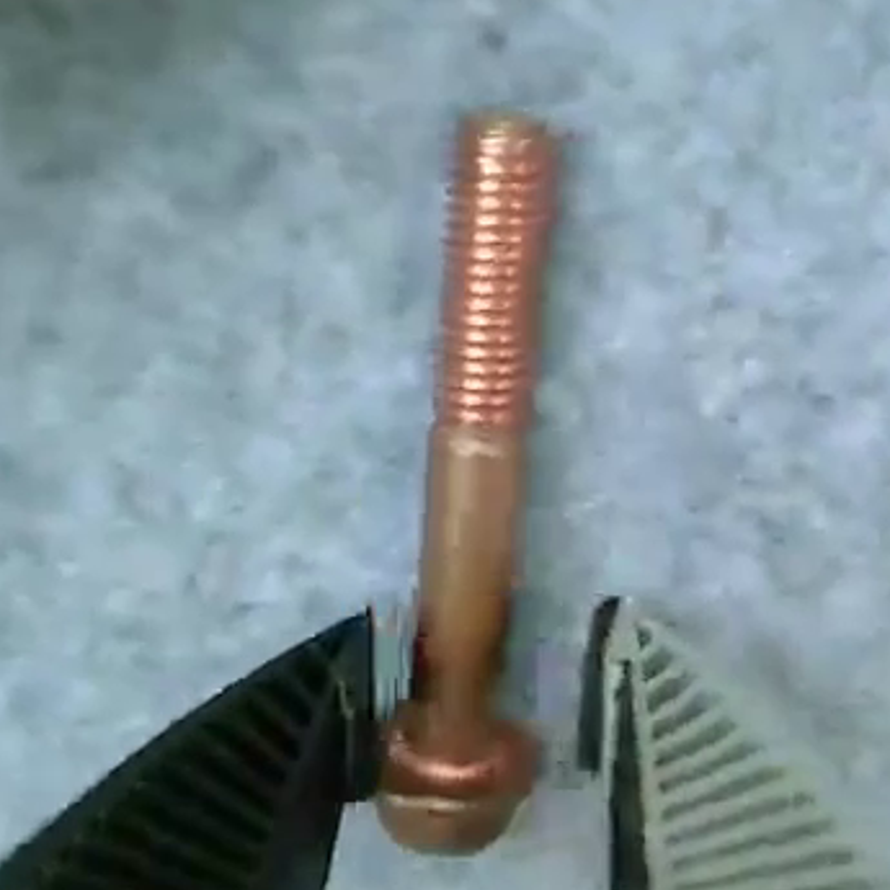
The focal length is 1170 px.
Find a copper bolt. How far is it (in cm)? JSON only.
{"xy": [457, 770], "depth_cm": 12.0}
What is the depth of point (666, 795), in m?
0.096
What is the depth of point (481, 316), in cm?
10.4
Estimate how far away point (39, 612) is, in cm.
12.0
